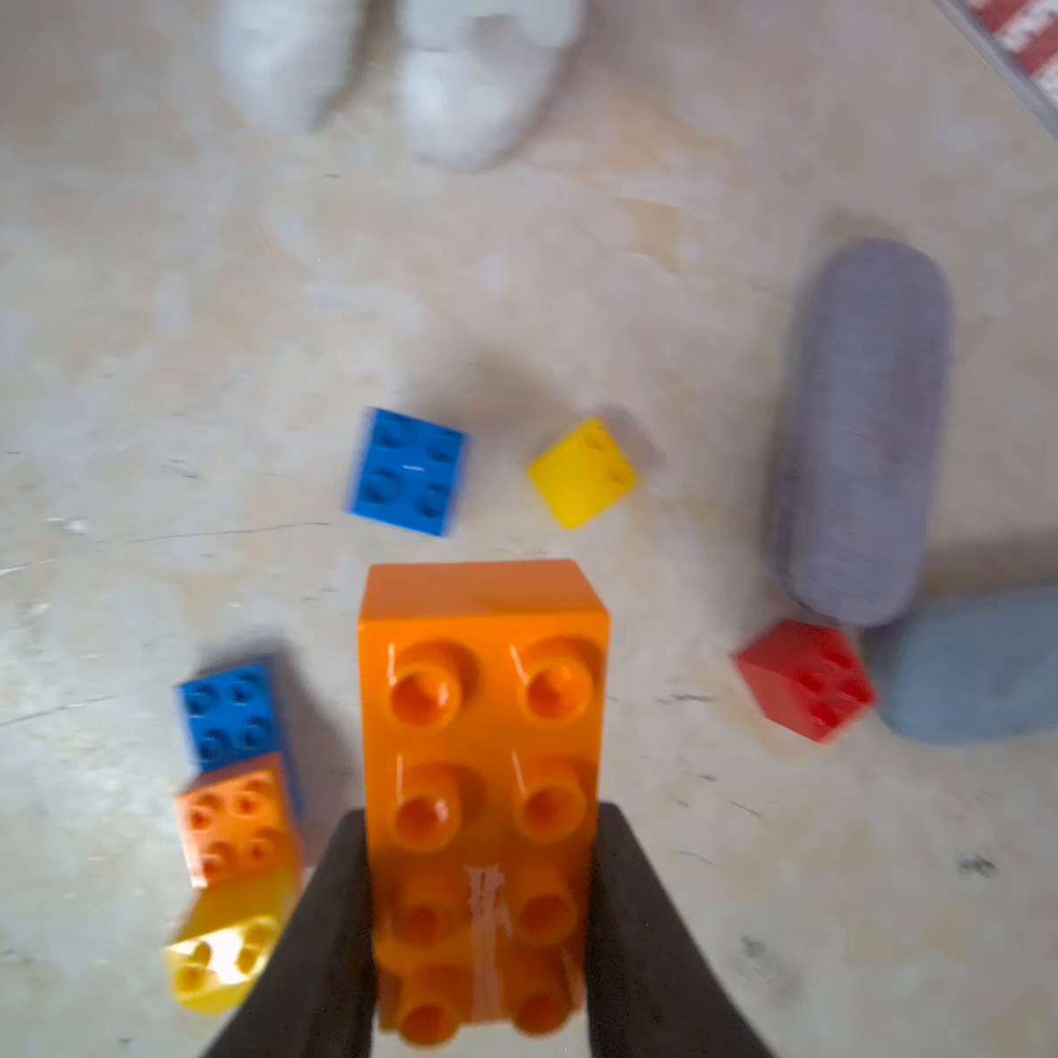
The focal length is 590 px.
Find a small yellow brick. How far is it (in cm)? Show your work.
Pixel: (584, 475)
Opposite edges: (545, 499), (619, 449)
Apparent size = sqrt((619 - 545)^2 + (499 - 449)^2) = 89 px
Physical size: about 3.6 cm
Depth = focal length * physical size / apparent size = 590 * 3.6 / 89 = 23.9 cm
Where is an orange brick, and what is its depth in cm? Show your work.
Pixel: (483, 641)
Opposite edges: (367, 806), (596, 800)
Apparent size = sqrt((596 - 367)^2 + (806 - 800)^2) = 229 px
Physical size: about 3.1 cm
Depth = focal length * physical size / apparent size = 590 * 3.1 / 229 = 8.0 cm
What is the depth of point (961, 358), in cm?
30.5
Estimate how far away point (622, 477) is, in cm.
24.3
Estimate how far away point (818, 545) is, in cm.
25.0
